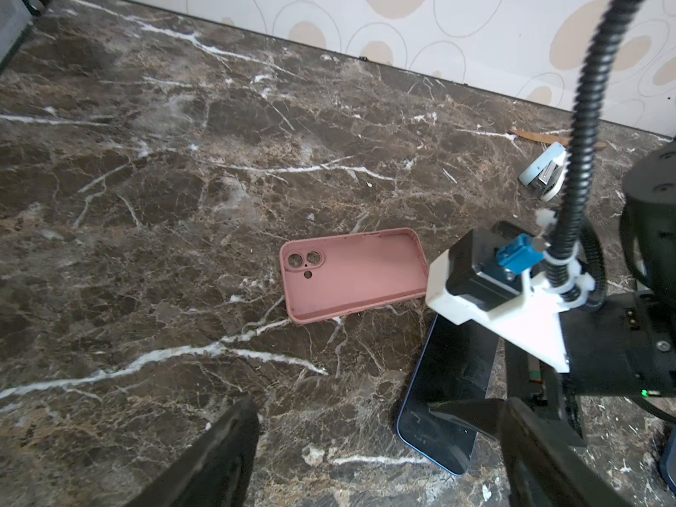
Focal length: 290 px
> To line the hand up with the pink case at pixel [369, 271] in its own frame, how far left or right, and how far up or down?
0.6 centimeters left, then 6.1 centimeters down.
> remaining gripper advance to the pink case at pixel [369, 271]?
19.3 centimeters.
